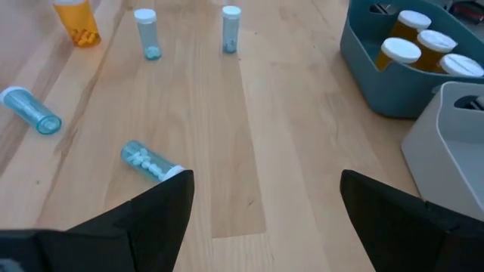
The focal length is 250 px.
From which side of the photo should a sideways-moving cover start so that the slim pale-blue medicine bottle @ x=145, y=14 stays visible longer than the blue bottle @ x=17, y=98, right or left?
left
If the image is revealed gradually from the bottom up, which of the blue bottle @ x=17, y=98 or the orange bottle @ x=74, y=11 appears first?
the blue bottle
If this photo were flipped vertically, would the blue bottle @ x=17, y=98 appear on the left or right side of the gripper?
left
